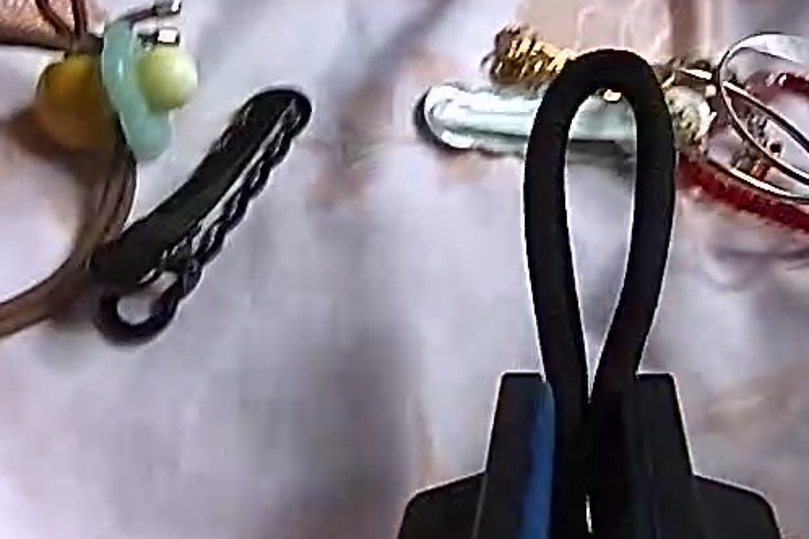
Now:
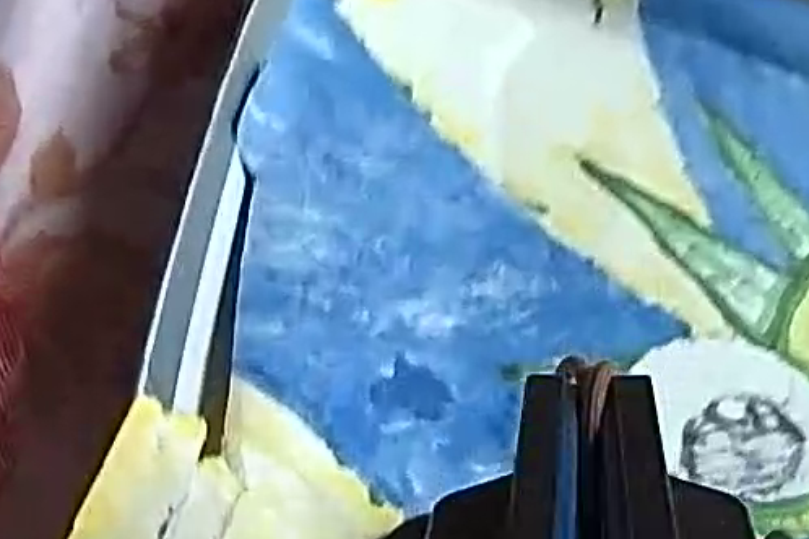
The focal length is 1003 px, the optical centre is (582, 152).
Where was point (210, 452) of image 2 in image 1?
out of view
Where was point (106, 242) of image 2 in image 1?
out of view
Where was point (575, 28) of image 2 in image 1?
out of view
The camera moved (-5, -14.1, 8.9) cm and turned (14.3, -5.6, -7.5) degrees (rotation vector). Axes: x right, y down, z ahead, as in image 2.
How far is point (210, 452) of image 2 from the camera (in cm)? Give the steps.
Match in image 1: out of view, so can't triangulate
Estimated depth ≈ 15.6 cm
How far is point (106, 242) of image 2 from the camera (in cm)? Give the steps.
Match in image 1: out of view, so can't triangulate
Estimated depth ≈ 20.5 cm
